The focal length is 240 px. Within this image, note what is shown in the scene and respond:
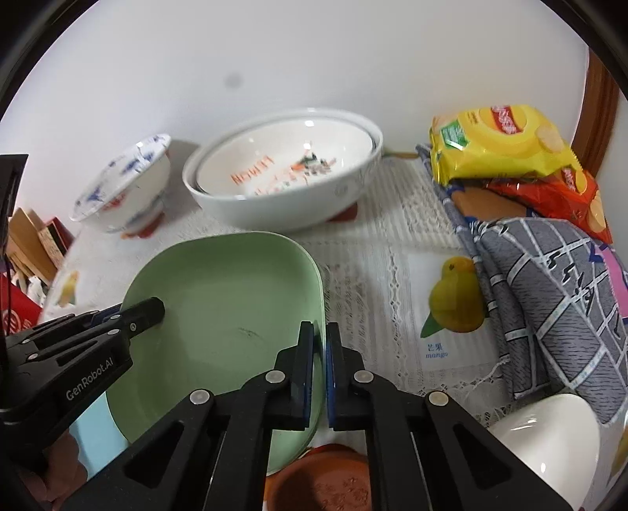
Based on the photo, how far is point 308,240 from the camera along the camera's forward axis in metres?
0.212

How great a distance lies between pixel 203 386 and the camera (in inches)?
5.40

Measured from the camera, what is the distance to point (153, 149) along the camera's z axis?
27.6 centimetres

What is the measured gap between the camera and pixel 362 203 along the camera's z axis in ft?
0.793

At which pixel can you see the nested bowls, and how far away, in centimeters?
[286,177], 26.1 centimeters

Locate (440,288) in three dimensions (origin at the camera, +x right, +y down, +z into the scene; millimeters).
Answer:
(94, 16, 171)

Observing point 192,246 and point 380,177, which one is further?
point 380,177

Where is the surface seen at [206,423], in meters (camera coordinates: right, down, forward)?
(-0.033, 0.045, 0.054)

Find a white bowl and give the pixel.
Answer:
[545,440]

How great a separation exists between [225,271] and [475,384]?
7.87 inches

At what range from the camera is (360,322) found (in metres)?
0.165

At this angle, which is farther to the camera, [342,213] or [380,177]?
[380,177]

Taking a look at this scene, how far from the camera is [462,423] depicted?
0.166 ft

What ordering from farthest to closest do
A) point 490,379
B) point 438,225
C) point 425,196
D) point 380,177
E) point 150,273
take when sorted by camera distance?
point 380,177 > point 425,196 > point 438,225 > point 150,273 > point 490,379

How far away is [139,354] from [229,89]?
0.321 m

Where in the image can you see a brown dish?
(325,479)

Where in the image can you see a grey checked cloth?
(550, 283)

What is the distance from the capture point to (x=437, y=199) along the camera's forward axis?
0.238 m

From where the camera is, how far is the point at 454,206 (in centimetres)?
22.1

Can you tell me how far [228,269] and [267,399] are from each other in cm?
12.4

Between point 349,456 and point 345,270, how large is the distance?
134mm
